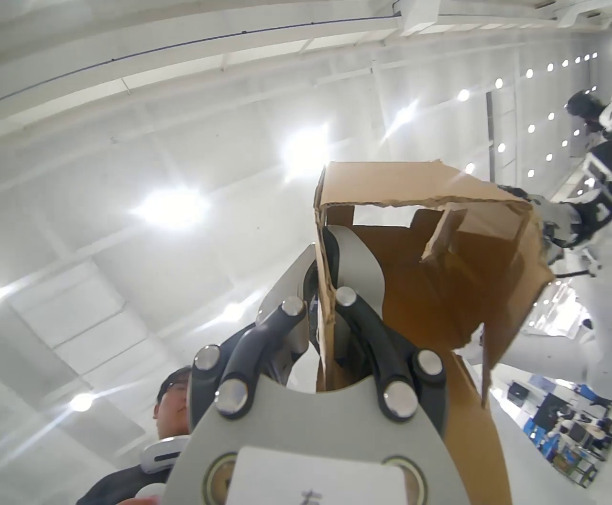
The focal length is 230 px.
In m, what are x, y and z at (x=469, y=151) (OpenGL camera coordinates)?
(2.984, 1.732, -4.416)

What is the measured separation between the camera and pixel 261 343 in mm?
73

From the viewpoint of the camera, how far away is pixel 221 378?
2.67 inches

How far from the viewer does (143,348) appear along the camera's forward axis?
12.080 feet

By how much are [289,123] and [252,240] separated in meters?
1.919

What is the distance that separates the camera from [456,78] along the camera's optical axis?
4.034 m

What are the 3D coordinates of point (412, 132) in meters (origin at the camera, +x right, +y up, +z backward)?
(1.709, 1.908, -4.026)

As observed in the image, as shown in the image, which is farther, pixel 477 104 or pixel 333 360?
pixel 477 104

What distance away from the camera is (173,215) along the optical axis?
11.053 feet

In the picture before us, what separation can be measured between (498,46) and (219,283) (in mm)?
6779

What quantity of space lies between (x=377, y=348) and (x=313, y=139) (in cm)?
391.9

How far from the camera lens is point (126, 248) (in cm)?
332.7

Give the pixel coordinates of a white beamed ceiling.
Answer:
(142, 119)

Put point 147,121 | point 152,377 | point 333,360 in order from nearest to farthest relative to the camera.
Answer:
point 333,360
point 147,121
point 152,377

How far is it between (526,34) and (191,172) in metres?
7.030

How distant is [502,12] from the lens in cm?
377.4

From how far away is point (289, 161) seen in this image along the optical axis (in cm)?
360.3

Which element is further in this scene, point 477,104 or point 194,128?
point 477,104
